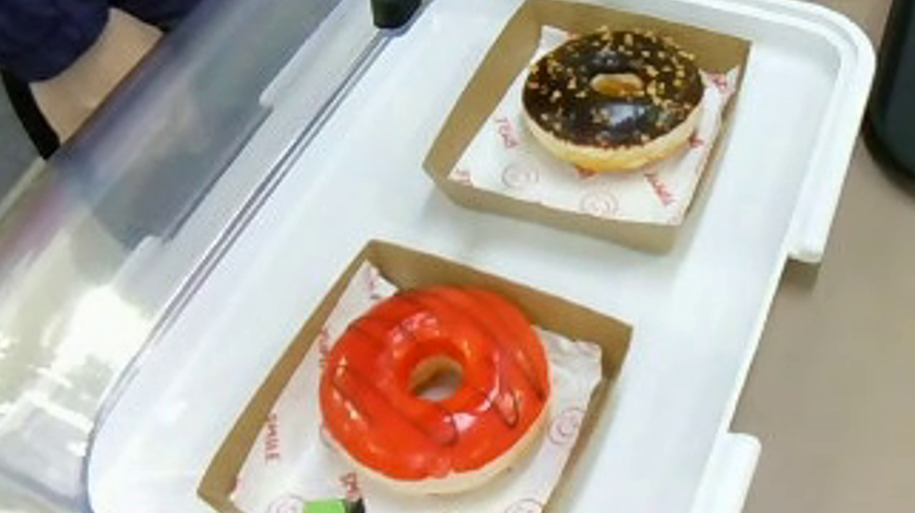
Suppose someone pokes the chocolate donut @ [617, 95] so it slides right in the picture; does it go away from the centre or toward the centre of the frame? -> Away from the centre
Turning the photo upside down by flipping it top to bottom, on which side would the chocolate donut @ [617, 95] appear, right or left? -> Right
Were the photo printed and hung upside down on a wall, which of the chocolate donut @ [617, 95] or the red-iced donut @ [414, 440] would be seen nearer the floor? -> The chocolate donut
